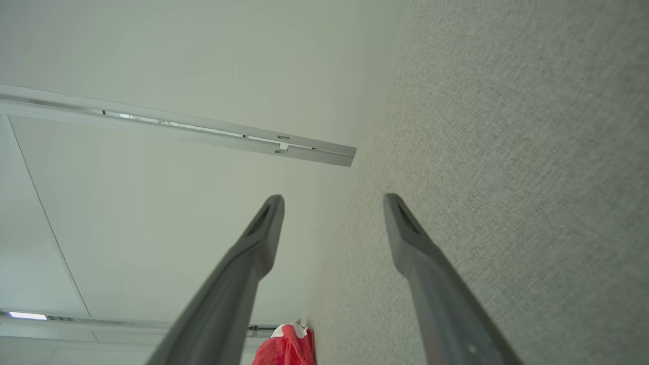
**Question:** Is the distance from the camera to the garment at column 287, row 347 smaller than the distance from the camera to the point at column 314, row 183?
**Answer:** yes

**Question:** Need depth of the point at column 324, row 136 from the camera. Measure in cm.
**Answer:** 78.1cm

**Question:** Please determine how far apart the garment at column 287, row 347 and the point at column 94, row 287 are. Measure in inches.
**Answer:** 40.7in

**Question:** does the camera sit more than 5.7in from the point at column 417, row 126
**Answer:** yes

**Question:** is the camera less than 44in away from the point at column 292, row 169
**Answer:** yes

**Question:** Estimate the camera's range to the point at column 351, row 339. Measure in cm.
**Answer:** 32.0cm

